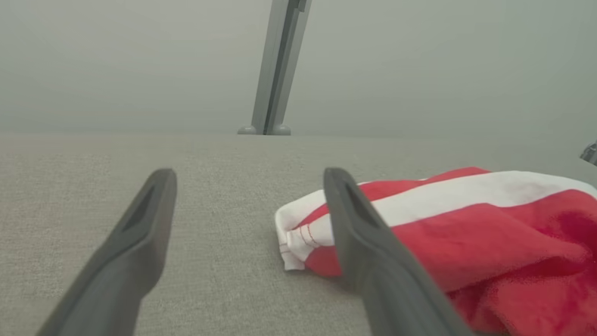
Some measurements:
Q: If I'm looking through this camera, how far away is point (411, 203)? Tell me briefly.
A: 9.6 inches or so.
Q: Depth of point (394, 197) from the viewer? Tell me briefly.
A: Somewhere near 9.9 inches.
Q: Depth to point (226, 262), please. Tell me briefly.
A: Approximately 9.5 inches.
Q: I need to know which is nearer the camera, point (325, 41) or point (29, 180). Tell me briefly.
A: Point (29, 180) is closer.
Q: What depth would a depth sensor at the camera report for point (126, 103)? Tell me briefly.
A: Maybe 23.9 inches.
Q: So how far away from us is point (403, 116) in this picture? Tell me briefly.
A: Roughly 33.2 inches from the viewpoint.
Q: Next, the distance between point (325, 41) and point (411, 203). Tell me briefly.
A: I'd say 20.3 inches.
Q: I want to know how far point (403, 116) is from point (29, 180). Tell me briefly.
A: 29.0 inches
